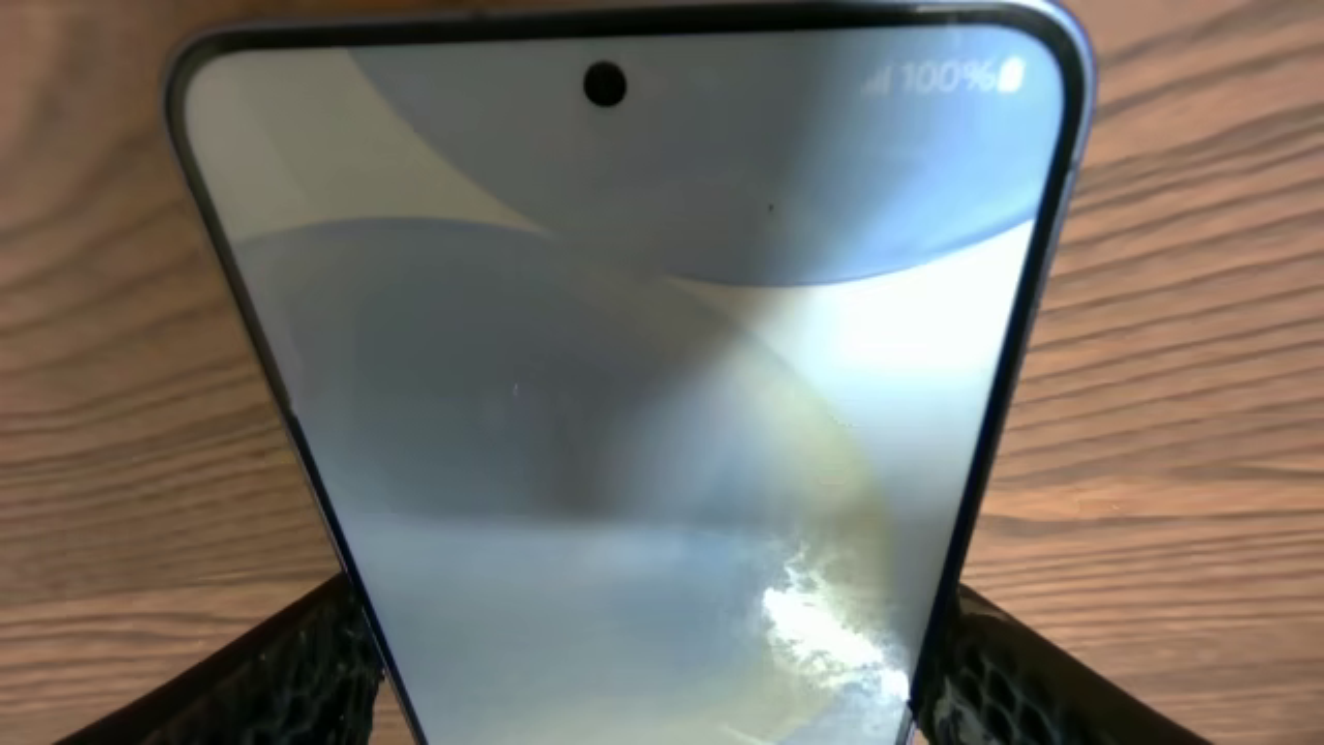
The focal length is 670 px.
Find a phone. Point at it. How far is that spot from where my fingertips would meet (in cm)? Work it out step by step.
Where the fingertips would meet: pixel (656, 612), depth: about 9.5 cm
Phone: pixel (636, 245), depth: about 6.3 cm
Ahead = object depth - fingertip depth = 6.3 - 9.5 = -3.2 cm
Right of the fingertips: about -0.2 cm
Down from the fingertips: about -4.6 cm
Distance = sqrt(ahead^2 + right^2 + down^2) = sqrt((-3.2)^2 + (-0.2)^2 + (-4.6)^2) = 5.6 cm
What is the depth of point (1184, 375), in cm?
14.5
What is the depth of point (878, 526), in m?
0.077
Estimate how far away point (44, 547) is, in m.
0.160
